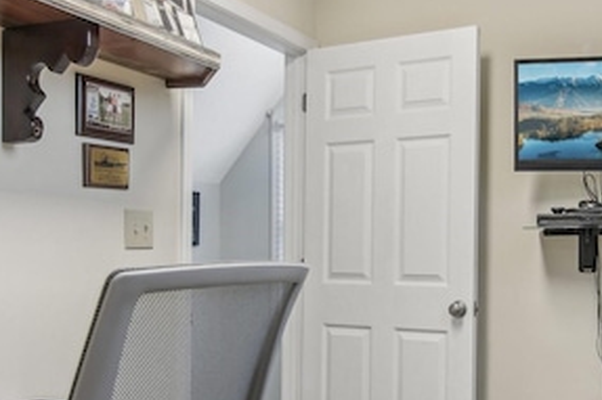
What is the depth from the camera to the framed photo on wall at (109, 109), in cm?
217.8
